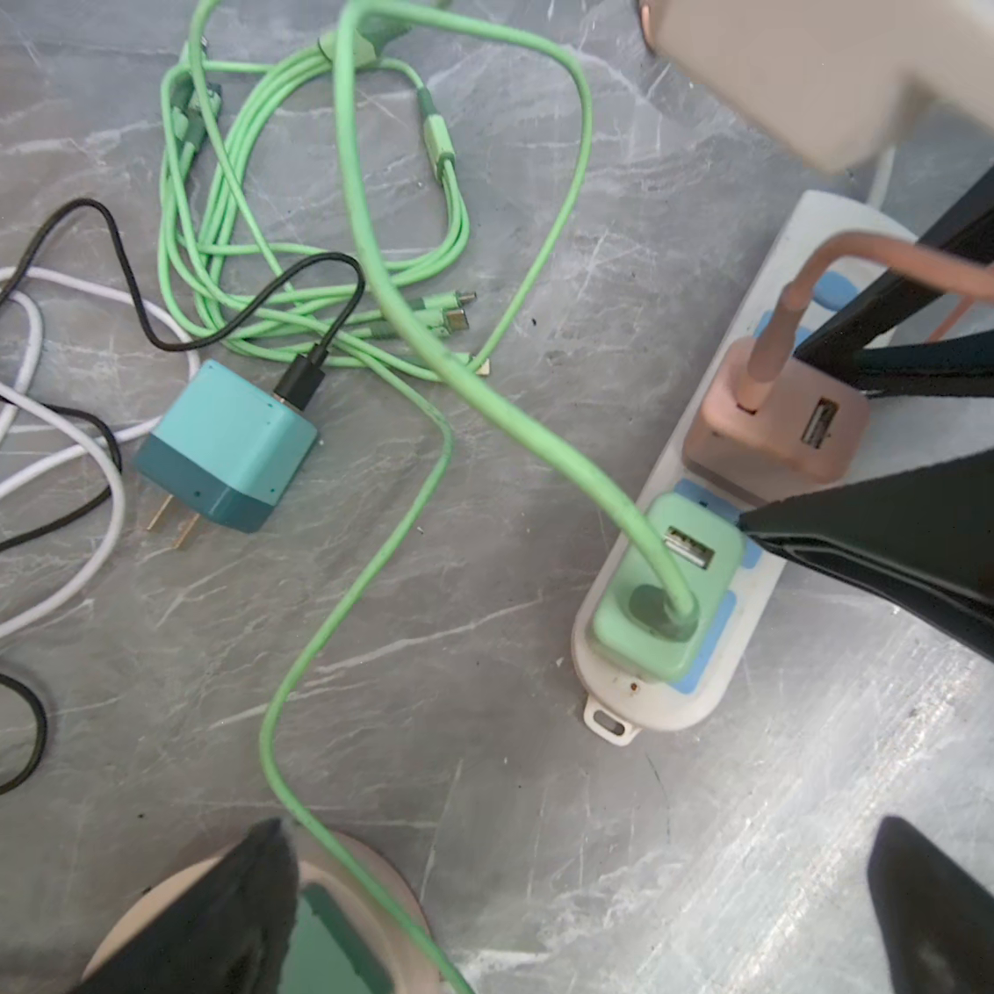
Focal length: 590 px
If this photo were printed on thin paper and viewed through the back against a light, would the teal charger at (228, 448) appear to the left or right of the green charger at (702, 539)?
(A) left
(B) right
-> B
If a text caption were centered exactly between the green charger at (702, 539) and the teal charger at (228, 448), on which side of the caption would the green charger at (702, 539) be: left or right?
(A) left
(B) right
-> B
